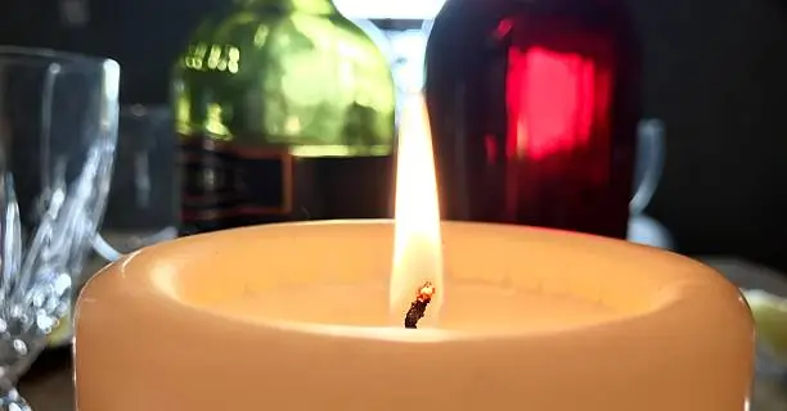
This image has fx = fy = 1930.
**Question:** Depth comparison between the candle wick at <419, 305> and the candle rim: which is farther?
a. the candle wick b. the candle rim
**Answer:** a. the candle wick

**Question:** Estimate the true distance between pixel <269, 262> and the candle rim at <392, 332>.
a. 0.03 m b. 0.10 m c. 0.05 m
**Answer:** c. 0.05 m

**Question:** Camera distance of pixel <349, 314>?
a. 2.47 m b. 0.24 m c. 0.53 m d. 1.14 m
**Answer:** b. 0.24 m

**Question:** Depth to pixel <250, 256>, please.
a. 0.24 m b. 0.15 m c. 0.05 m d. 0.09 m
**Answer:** a. 0.24 m

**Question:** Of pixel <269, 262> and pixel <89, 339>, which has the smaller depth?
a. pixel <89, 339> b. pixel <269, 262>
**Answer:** a. pixel <89, 339>

